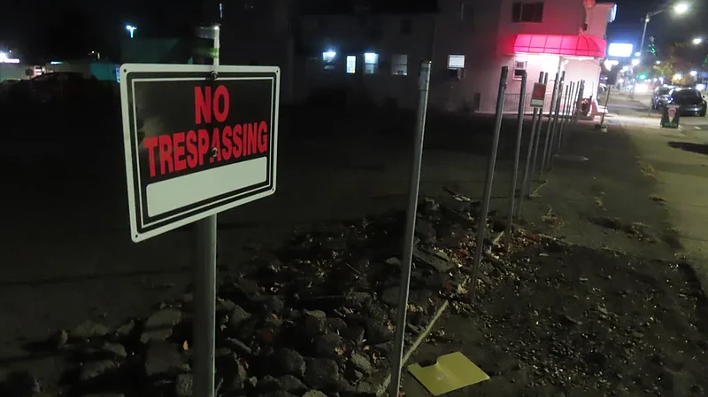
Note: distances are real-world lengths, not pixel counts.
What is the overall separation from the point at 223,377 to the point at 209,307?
175 cm

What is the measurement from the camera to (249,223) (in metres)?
7.58

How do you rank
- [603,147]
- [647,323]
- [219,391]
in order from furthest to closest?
1. [603,147]
2. [647,323]
3. [219,391]

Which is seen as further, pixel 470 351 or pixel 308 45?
pixel 308 45

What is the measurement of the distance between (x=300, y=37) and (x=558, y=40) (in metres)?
14.1

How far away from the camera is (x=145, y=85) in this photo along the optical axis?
1502 mm

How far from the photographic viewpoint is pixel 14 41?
150ft

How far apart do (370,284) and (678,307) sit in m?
3.04

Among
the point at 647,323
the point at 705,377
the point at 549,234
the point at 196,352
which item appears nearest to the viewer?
the point at 196,352

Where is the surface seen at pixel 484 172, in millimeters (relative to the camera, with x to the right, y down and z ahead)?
(2871, -574, 11930)

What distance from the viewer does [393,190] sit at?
32.5 ft

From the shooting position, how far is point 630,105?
3903 centimetres

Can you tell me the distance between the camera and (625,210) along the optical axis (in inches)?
358

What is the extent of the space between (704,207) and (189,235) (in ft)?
28.7

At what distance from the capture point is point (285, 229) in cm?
734

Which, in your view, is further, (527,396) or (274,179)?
(527,396)

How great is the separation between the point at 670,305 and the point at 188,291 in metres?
4.72

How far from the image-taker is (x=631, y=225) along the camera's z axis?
26.6 feet

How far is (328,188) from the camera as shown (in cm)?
989

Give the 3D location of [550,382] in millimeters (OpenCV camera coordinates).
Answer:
(1431, 1341, 3961)

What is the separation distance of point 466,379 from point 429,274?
1.64 metres

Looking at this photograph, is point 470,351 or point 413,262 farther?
point 413,262

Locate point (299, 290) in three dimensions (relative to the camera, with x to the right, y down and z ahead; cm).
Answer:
(-50, 84, 500)
